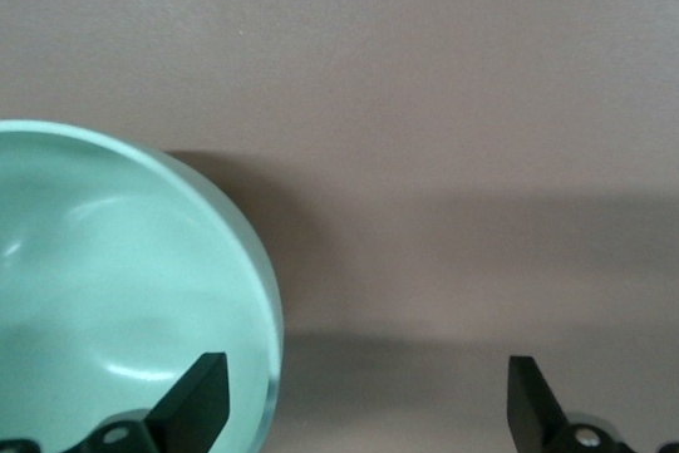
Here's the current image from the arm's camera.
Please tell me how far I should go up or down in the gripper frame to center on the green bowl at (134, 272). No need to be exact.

Up 2 centimeters.

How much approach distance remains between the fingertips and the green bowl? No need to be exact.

4 centimeters.

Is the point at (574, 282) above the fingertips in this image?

Yes.

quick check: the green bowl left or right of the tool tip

Left.

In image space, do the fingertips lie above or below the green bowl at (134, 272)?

Below.

